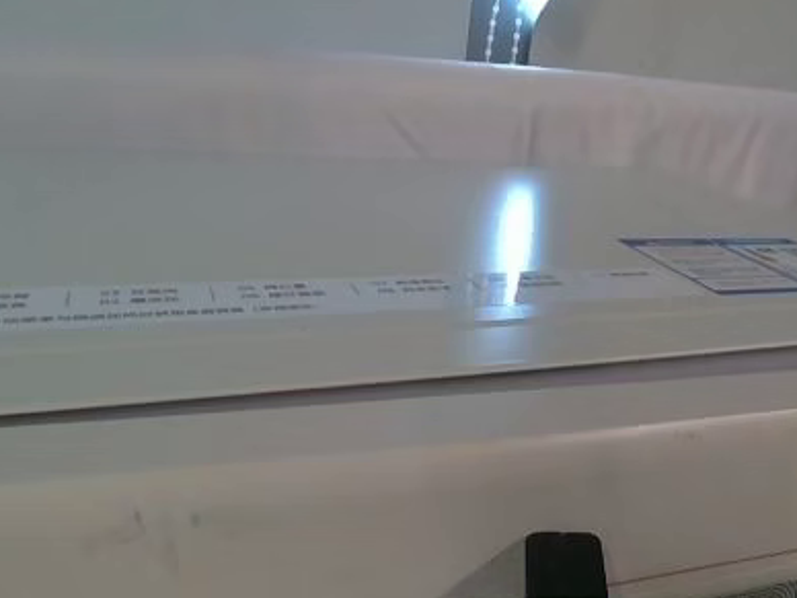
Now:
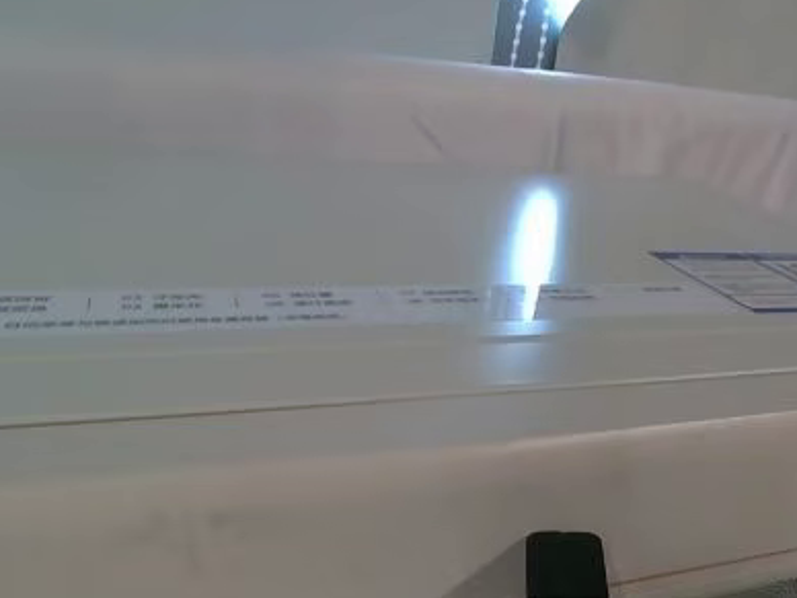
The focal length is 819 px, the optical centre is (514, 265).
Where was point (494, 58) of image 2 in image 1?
[468, 54]
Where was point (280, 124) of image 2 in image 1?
[254, 124]
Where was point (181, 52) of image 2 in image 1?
[154, 55]
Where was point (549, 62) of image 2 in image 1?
[523, 57]
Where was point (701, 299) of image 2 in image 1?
[666, 282]
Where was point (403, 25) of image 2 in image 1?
[376, 24]
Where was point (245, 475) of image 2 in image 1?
[218, 456]
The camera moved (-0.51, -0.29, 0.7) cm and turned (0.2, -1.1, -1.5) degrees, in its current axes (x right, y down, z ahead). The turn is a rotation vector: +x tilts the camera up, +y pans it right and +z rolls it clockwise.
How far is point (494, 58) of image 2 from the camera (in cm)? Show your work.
In image 1: (468, 54)
Lens distortion: small
With the camera's turn undone = (468, 54) rotated by (-0.2, 1.1, 1.5) degrees = (489, 56)
Shift in x = 489 - 494 = -5 px, too small to triangulate
Depth ≈ 73.5 cm
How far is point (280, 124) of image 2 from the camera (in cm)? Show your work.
In image 1: (254, 124)
Lens distortion: small
With the camera's turn undone = (254, 124) rotated by (-0.2, 1.1, 1.5) degrees = (275, 121)
Shift in x = 275 - 280 = -5 px, too small to triangulate
Depth ≈ 44.1 cm
